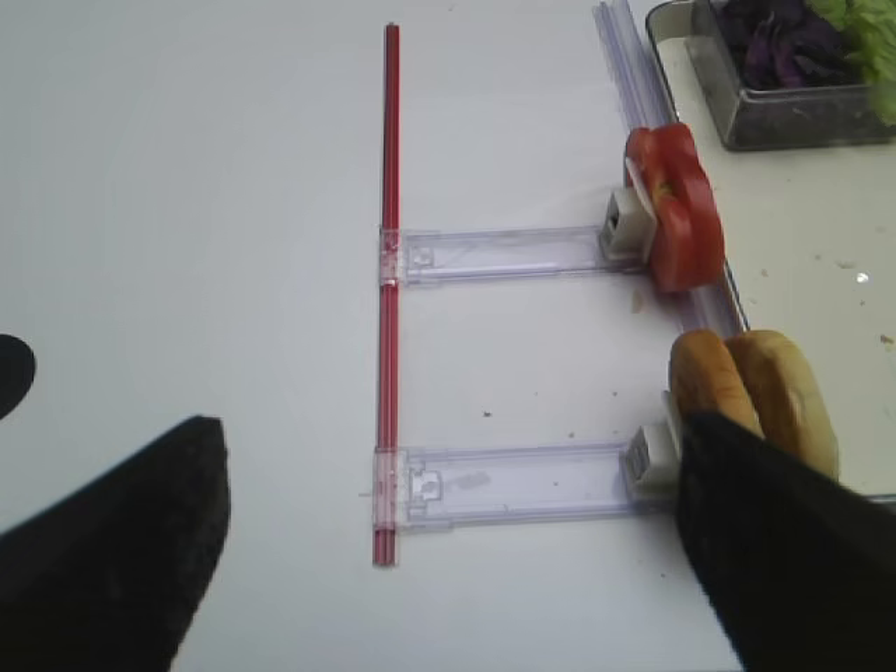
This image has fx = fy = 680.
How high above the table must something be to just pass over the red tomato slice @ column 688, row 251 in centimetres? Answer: 6.8
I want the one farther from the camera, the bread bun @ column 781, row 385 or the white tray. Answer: white tray
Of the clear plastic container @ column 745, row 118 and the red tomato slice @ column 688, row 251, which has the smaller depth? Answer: red tomato slice
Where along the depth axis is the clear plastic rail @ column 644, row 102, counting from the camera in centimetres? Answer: 47.4
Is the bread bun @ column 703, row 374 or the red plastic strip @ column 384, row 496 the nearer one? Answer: bread bun
